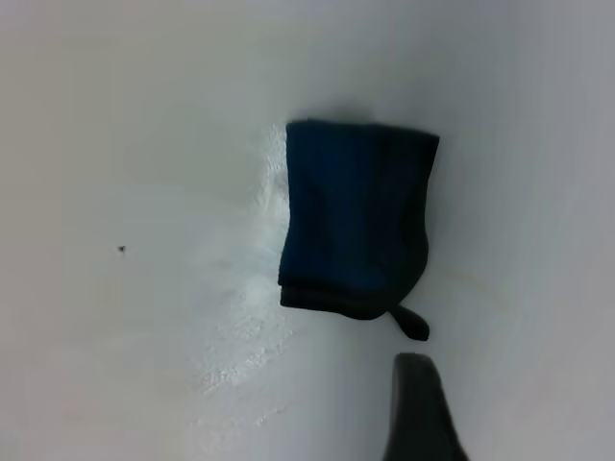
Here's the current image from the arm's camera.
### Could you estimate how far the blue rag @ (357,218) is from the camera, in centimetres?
Approx. 37.3 centimetres.

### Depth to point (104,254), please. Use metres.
Approx. 0.385 metres.

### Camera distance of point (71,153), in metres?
Approx. 0.367 metres.

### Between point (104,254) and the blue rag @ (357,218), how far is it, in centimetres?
Approx. 16.7 centimetres.

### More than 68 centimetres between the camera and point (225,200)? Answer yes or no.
No.

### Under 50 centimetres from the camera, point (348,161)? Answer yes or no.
Yes.

